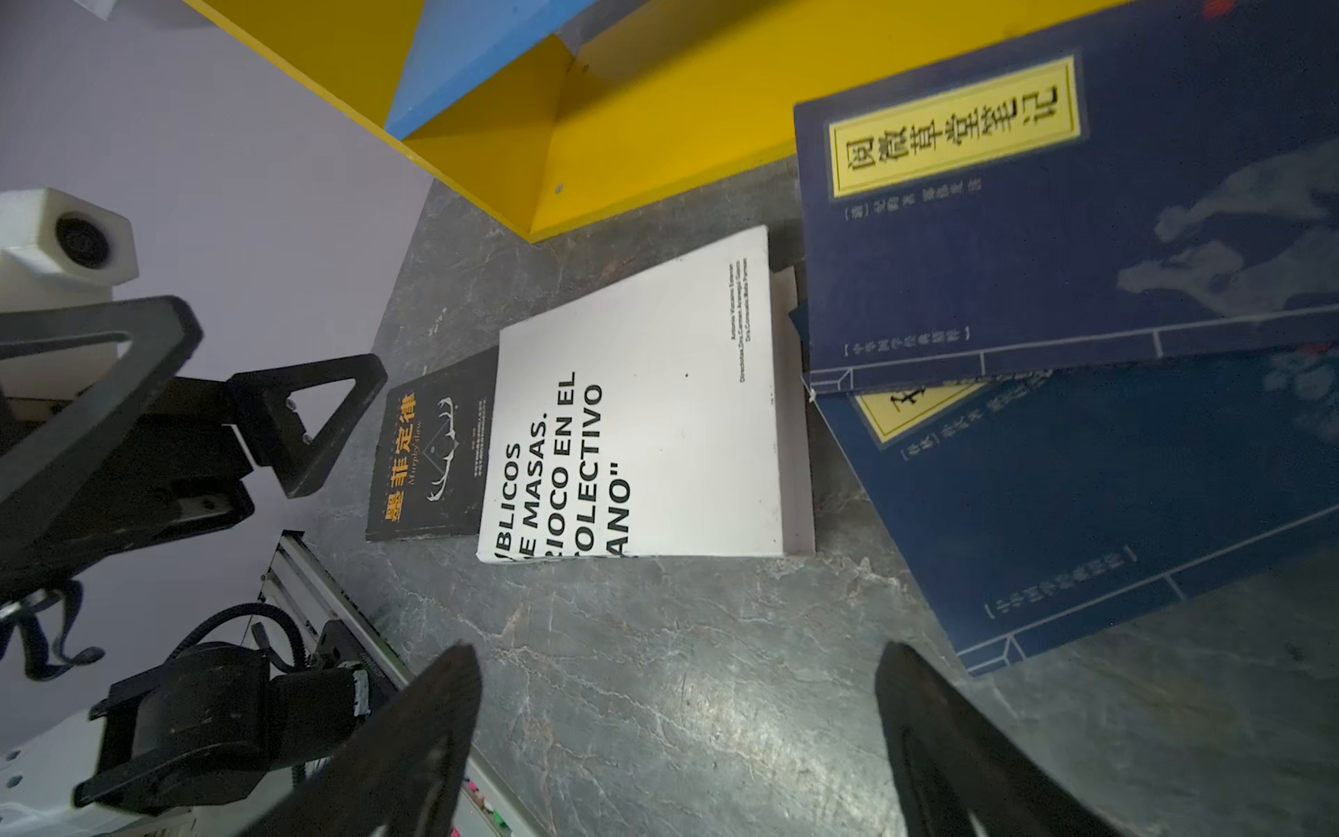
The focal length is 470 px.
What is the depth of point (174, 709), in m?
0.301
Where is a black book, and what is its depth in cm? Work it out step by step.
Location: (426, 462)
Opposite edges: (421, 538), (440, 369)
Apparent size = √((440 − 421)² + (538 − 369)²) = 170 px
Real size ≈ 14.8 cm
Depth = focal length × real size / apparent size = 470 × 14.8 / 170 = 40.9 cm
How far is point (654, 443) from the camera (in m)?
0.253
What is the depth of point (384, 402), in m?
0.554
